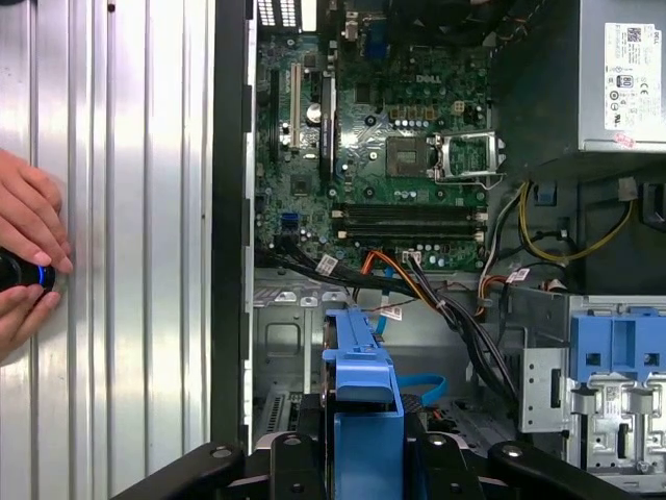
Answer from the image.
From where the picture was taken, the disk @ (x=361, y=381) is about 0.127 m away.
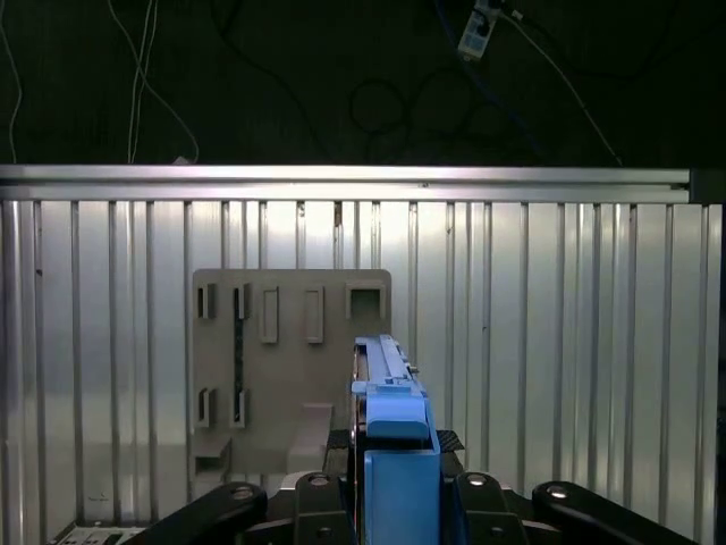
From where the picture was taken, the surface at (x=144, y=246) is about 0.476 m away.
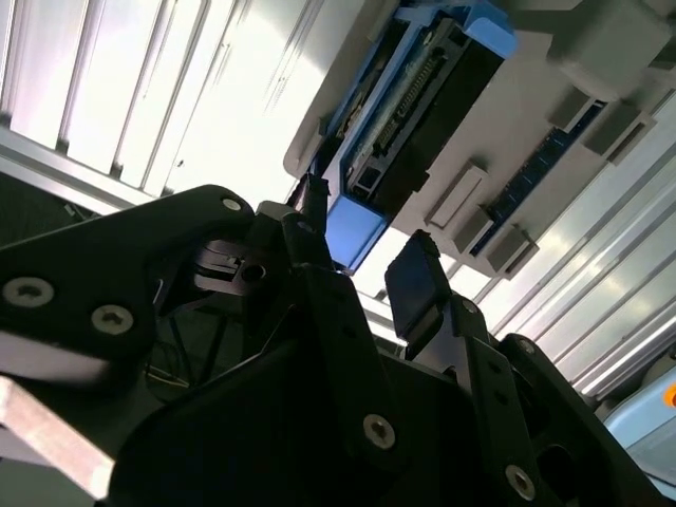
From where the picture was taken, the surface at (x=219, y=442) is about 0.060 m away.
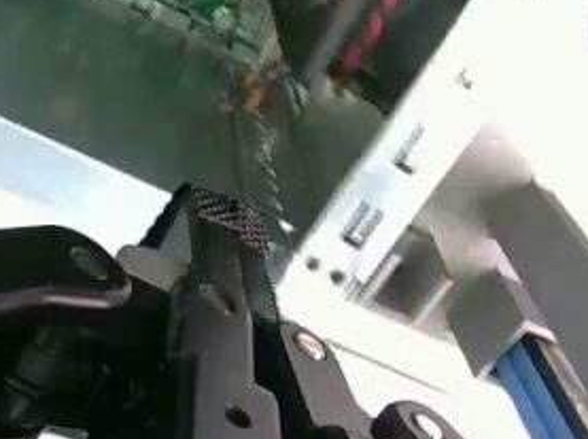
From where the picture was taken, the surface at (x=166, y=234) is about 0.155 m away.
